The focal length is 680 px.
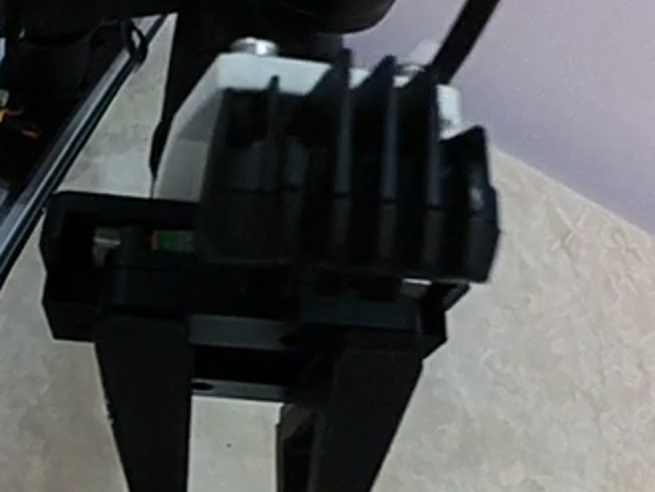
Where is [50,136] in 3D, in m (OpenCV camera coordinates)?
(-0.193, -0.079, 0.447)

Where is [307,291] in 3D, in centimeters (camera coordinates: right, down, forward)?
(-0.4, 1.0, 14.3)

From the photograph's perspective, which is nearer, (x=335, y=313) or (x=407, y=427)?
(x=335, y=313)

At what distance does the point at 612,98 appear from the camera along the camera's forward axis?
627mm

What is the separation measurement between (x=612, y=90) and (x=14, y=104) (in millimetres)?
532

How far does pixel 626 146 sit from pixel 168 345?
650 mm

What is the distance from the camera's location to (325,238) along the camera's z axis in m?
0.072

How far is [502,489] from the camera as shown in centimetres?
44.5

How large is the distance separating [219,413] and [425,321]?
25.9cm

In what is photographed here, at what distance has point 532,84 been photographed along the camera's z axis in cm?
63.9

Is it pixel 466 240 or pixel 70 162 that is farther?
pixel 70 162

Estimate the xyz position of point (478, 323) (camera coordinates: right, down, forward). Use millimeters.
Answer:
(117, 59, 514)

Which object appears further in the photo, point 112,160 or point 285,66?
point 112,160

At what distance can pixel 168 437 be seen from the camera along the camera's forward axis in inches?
5.22

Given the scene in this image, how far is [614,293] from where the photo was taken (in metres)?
0.600

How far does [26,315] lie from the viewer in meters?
0.380

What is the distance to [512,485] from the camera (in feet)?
1.477

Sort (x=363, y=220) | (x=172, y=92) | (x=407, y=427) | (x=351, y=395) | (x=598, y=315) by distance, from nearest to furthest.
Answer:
1. (x=363, y=220)
2. (x=351, y=395)
3. (x=172, y=92)
4. (x=407, y=427)
5. (x=598, y=315)

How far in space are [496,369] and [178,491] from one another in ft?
1.313

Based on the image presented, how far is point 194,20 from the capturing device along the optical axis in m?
0.209

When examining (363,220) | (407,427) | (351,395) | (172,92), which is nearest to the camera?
(363,220)

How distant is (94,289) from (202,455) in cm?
25.4
